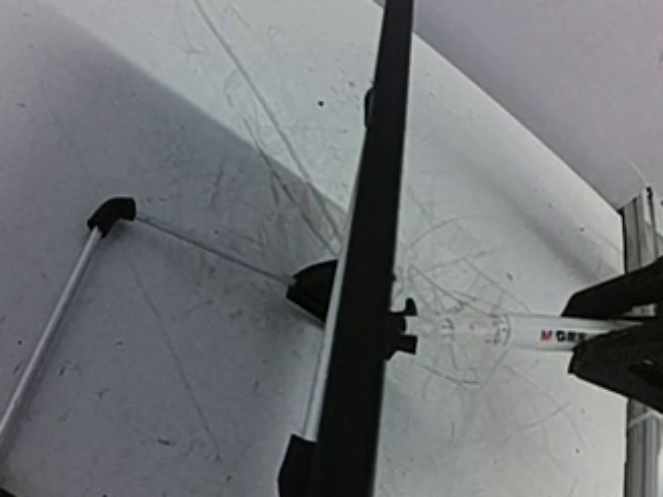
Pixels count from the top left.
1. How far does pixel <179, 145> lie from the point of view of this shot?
36.7 centimetres.
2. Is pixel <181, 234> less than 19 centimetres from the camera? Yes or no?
No.
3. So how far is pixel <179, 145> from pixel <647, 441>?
37.6 centimetres.
